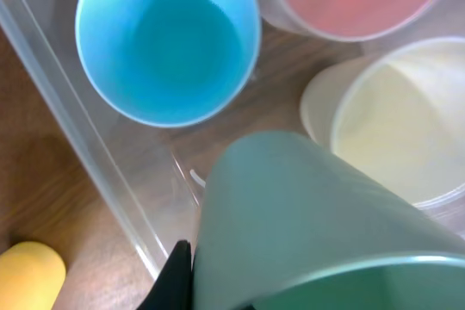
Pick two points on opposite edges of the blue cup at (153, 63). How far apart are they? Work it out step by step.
Real span ≈ 7.3 cm
Edges: (83, 63), (254, 63)
Span in the image = 254 - 83 = 171 px
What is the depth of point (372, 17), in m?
0.115
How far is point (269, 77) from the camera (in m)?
0.200
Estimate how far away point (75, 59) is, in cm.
20.4
